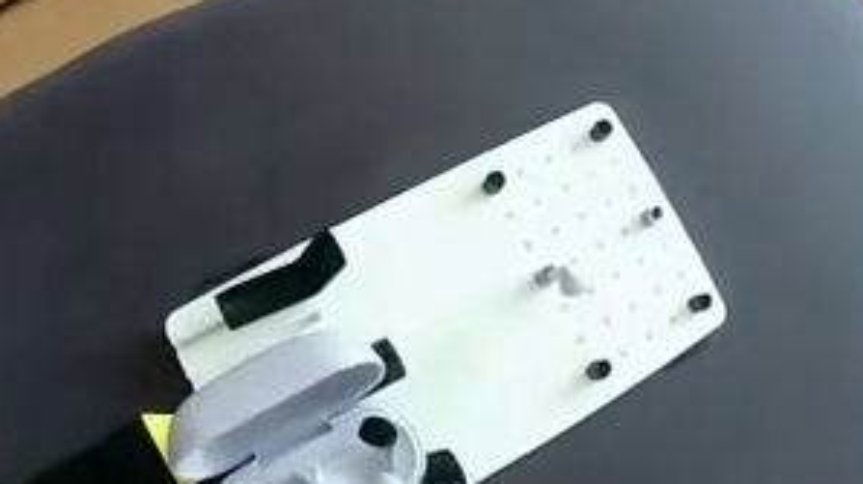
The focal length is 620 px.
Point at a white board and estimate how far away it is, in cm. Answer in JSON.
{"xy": [444, 265], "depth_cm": 33.5}
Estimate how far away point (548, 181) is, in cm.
34.7
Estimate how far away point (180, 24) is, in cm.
35.5
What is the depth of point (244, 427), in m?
0.116
